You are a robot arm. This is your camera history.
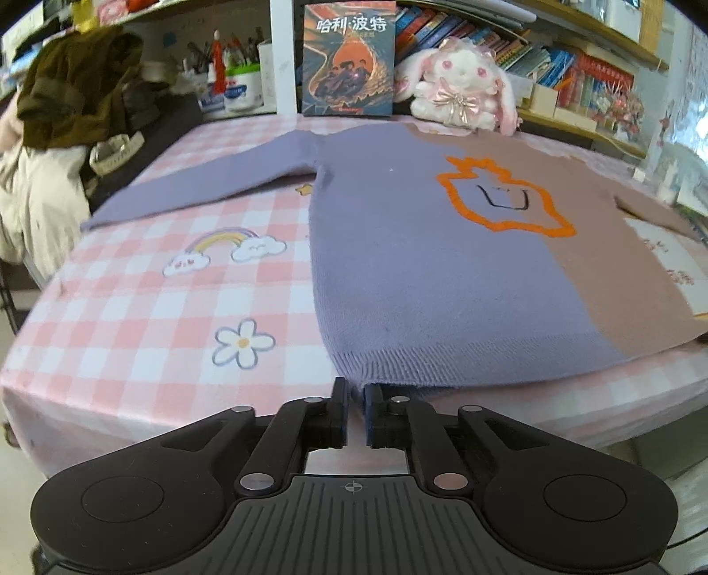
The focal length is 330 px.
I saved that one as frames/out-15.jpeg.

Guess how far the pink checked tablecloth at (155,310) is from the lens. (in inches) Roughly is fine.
8 inches
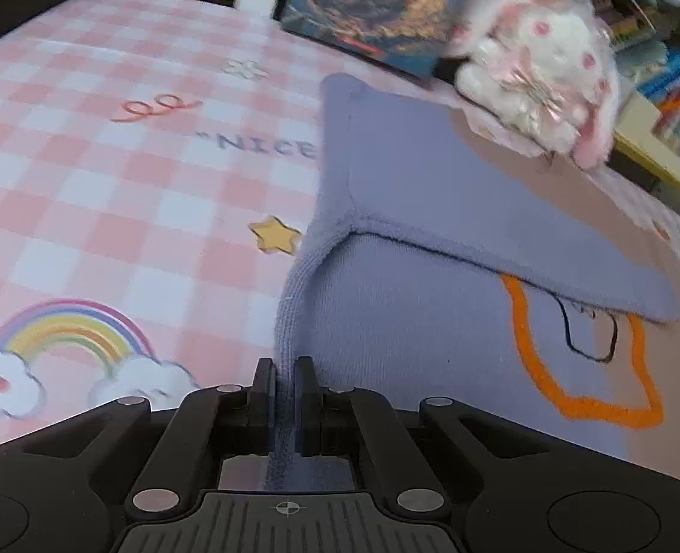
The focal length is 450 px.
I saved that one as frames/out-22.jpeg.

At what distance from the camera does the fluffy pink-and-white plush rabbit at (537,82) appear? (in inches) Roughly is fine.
16 inches
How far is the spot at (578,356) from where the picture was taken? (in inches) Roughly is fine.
9 inches
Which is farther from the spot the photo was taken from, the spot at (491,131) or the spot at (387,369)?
the spot at (491,131)
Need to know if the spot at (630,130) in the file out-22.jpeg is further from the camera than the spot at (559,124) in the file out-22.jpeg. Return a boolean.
true
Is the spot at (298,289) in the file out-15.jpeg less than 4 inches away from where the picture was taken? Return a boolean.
false
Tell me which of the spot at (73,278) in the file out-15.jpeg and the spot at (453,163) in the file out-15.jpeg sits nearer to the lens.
the spot at (73,278) in the file out-15.jpeg
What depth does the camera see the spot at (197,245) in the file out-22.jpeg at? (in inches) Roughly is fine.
8 inches
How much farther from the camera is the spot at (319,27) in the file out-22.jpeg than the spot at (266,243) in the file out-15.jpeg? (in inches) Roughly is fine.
6 inches
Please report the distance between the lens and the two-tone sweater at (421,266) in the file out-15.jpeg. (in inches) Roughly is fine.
9 inches
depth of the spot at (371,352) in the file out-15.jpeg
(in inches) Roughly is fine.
7 inches
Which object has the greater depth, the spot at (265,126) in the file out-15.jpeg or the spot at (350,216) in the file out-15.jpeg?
the spot at (265,126) in the file out-15.jpeg
